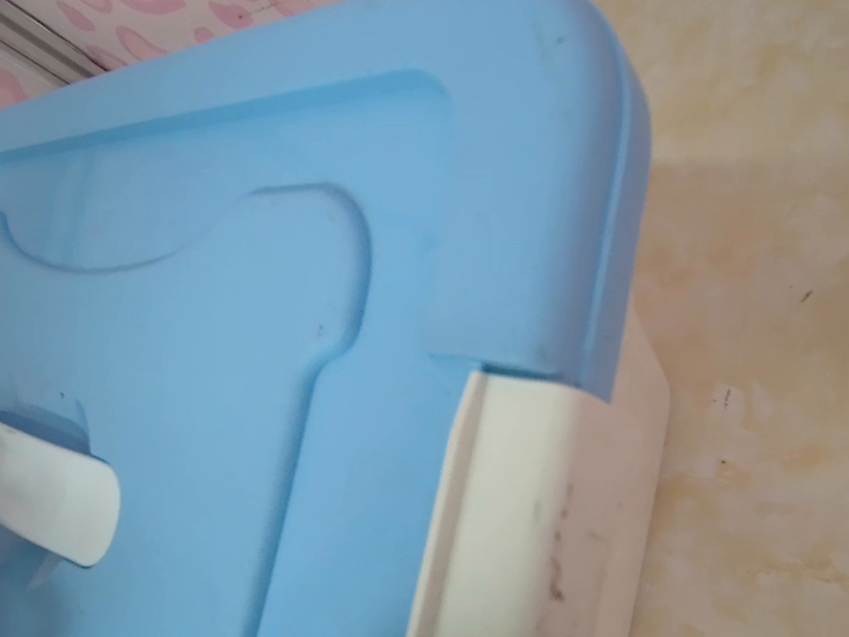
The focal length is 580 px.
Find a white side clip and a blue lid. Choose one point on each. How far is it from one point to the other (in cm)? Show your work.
White side clip: pixel (35, 485), depth: about 15.6 cm
Blue lid: pixel (225, 259), depth: about 13.7 cm
Offset in the image plane: about 7.9 cm
Depth offset = 15.6 - 13.7 = 1.9 cm
Total distance = sqrt(offset in the image plane^2 + depth offset^2) = sqrt(7.9^2 + 1.9^2) = 8.1 cm
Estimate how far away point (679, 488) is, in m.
0.24
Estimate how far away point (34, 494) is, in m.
0.15
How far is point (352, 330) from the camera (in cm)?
11.2
